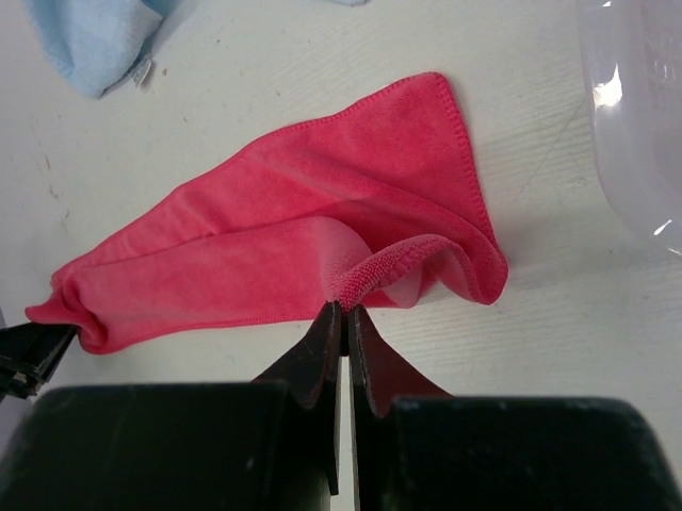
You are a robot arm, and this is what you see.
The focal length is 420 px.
How far apart, point to point, are the spot at x=233, y=174 and the spot at x=535, y=319 (cm)? Tell me briefly.
I'd say 24 centimeters.
Please tell me the depth of the spot at x=535, y=319 as seen from the camera. (Unit: cm) Tell me briefly.
I'd estimate 24 centimeters.
camera to the spot at x=233, y=174 distance pls
(Unit: cm) Tell me briefly.
I'd estimate 34 centimeters.
Determine whether the spot at x=41, y=350 is positioned at a distance of less than 26 centimeters from the camera.
no
which of the spot at x=356, y=131 and the spot at x=243, y=185 does the camera see from farther away
Tell me briefly.
That's the spot at x=243, y=185.
Going by depth from the camera, is the spot at x=555, y=230 the nearer one relative to the spot at x=420, y=340?
yes
Between the spot at x=356, y=131 and the spot at x=243, y=185, how far is it (cm)? Tell me briefly.
Somewhere around 11 centimeters.
